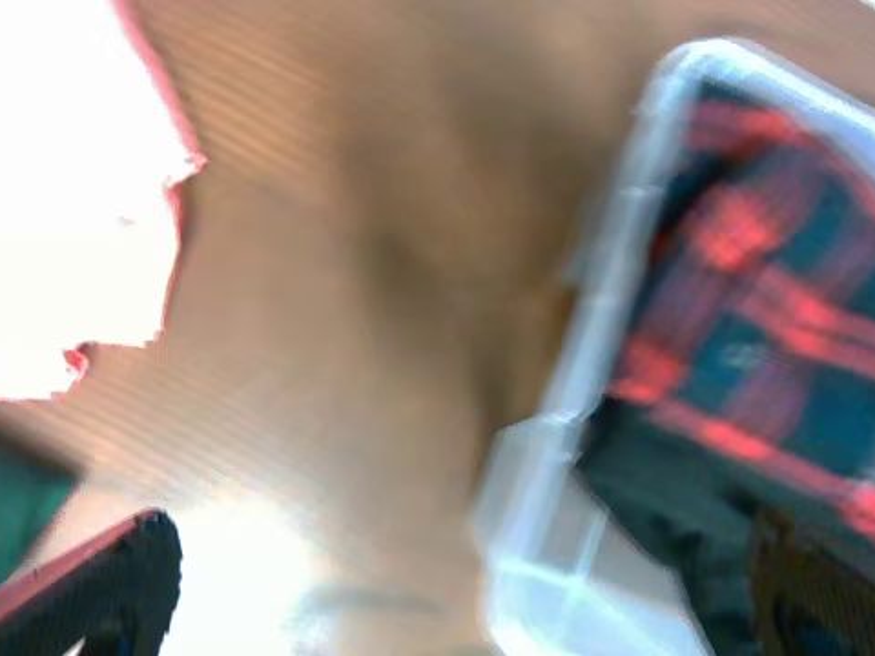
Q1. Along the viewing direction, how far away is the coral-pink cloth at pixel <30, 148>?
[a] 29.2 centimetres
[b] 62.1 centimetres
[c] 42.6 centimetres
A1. [a]

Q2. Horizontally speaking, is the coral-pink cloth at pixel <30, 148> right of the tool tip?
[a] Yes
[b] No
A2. [b]

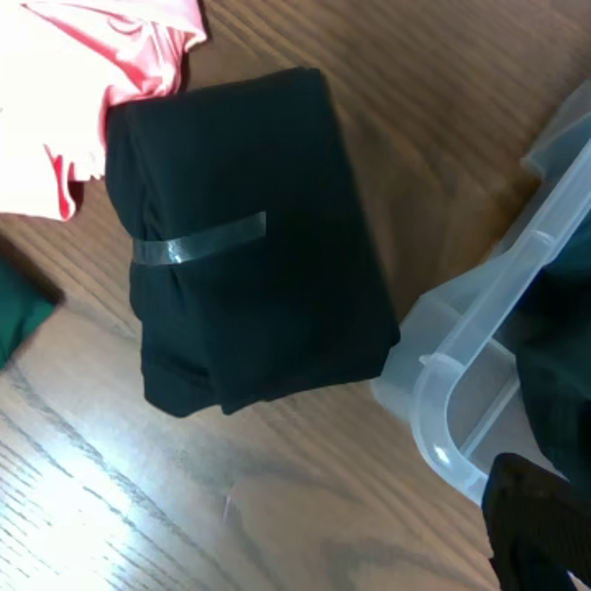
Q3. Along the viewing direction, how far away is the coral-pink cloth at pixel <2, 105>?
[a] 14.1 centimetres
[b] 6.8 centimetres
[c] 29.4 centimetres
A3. [c]

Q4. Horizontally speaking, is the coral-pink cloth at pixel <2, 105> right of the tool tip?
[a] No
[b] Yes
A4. [a]

